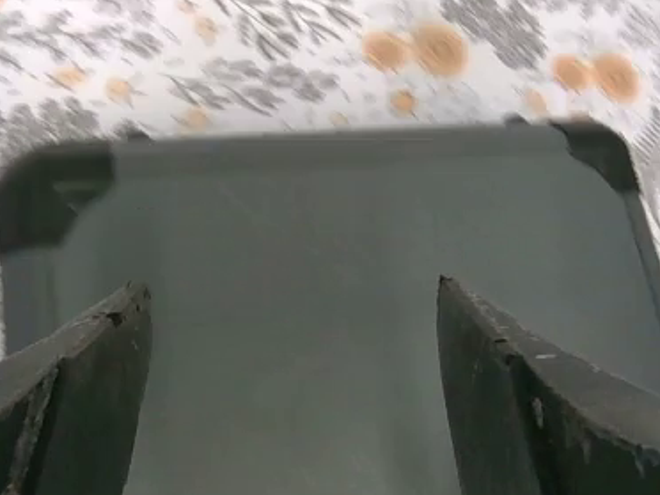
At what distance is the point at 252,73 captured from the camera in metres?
0.424

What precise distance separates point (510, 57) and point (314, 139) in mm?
241

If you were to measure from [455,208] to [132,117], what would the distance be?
0.627ft

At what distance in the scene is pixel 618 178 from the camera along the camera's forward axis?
366mm

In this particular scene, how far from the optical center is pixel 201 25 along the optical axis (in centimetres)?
42.1

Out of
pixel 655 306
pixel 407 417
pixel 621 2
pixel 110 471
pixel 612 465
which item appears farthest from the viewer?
pixel 621 2

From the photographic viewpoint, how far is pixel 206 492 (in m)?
0.260

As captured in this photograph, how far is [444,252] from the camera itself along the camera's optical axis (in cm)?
32.1

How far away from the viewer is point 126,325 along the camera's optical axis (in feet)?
0.415

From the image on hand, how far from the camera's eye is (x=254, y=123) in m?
0.416

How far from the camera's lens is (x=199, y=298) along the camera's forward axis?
0.278 m

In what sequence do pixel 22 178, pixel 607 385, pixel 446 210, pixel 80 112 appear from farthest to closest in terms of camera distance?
pixel 80 112 → pixel 446 210 → pixel 22 178 → pixel 607 385

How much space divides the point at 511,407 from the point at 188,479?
7.46 inches

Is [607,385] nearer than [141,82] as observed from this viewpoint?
Yes

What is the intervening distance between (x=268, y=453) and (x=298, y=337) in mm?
46

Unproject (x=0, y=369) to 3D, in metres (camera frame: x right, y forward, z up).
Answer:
(-0.046, 0.096, -0.017)

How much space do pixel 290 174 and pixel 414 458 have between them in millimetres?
130

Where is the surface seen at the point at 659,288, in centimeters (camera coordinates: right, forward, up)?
(16.4, 35.4, -2.0)

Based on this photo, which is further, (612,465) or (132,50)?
(132,50)

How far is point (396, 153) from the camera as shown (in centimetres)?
32.6

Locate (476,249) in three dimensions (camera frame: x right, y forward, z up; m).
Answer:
(0.067, 0.326, 0.000)

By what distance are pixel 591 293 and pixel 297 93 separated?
0.209 meters

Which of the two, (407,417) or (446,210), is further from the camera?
(446,210)
